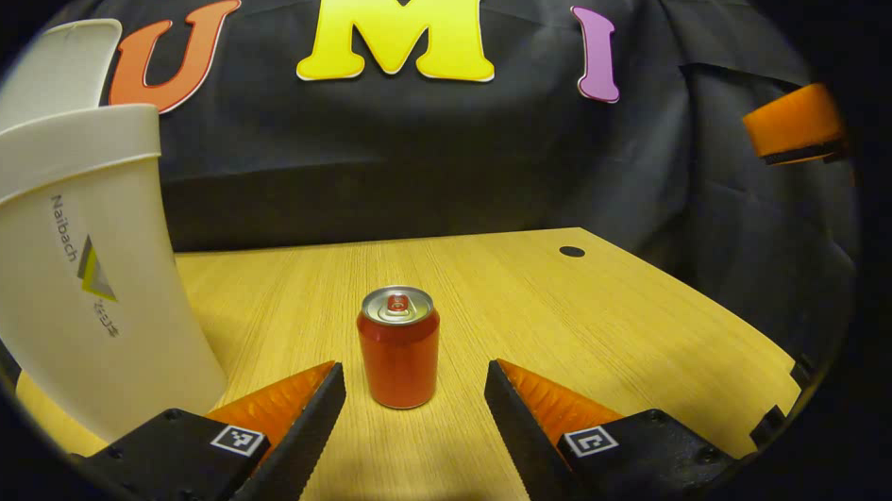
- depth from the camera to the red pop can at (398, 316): 7.7 in
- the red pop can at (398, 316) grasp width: 2.1 in
